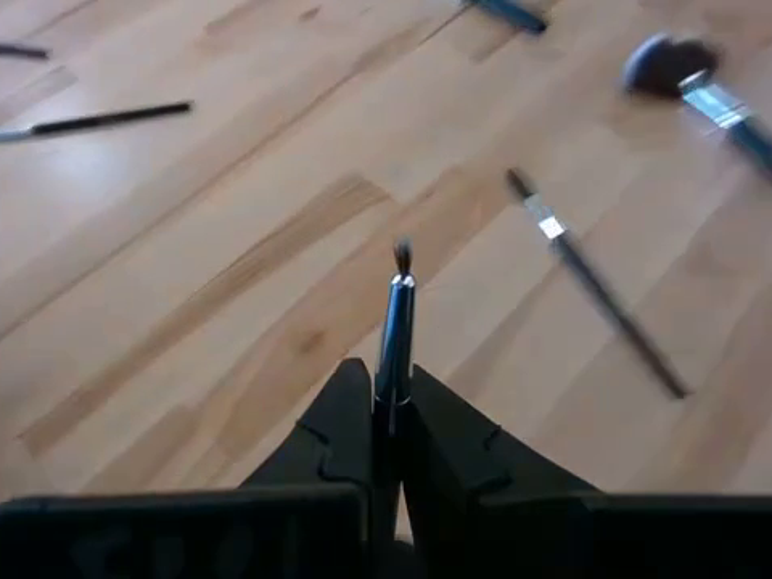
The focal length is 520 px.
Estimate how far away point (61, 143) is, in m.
0.34
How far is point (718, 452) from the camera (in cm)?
24.0
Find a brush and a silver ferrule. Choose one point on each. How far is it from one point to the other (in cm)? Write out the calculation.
Brush: pixel (669, 66), depth: about 33.8 cm
Silver ferrule: pixel (706, 95), depth: about 33.6 cm
Gap across the image: about 3.0 cm
Depth gap = 33.8 - 33.6 = 0.2 cm
Total distance = sqrt(gap across the image^2 + depth gap^2) = sqrt(3.0^2 + 0.2^2) = 3.0 cm
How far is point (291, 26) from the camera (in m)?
0.38
